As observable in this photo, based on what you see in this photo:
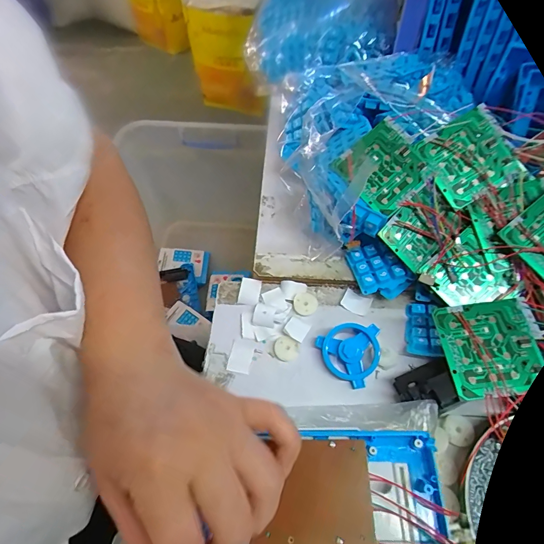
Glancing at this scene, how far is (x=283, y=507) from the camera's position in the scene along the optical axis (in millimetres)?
217

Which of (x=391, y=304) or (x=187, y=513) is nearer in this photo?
(x=187, y=513)

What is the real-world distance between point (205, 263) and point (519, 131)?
942mm

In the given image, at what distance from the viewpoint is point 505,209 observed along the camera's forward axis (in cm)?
31.3

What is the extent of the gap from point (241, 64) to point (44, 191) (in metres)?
1.205

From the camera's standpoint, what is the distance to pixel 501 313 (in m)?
0.281

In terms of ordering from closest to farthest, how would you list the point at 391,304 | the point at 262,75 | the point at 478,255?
1. the point at 478,255
2. the point at 391,304
3. the point at 262,75

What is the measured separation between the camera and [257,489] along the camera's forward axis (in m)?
0.181

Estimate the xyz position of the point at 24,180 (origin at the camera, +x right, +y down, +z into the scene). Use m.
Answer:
(-0.176, -0.065, 0.249)

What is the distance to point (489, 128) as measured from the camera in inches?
12.52

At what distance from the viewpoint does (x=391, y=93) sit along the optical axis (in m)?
0.369

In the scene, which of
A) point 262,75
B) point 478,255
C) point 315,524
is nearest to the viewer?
point 315,524

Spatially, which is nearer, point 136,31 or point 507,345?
point 507,345

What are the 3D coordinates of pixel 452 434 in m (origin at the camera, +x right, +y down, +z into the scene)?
(0.142, 0.128, 0.276)

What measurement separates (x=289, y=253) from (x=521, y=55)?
0.312 m

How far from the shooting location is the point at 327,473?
22.4cm

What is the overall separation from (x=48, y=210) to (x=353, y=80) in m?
0.318

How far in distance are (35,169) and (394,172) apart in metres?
0.289

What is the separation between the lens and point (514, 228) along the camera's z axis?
300 mm

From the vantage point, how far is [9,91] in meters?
0.223

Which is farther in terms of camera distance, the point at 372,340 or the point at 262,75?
the point at 262,75

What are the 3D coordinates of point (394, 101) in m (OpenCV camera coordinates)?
(0.126, -0.175, 0.360)

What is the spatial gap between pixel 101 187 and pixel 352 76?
0.280m
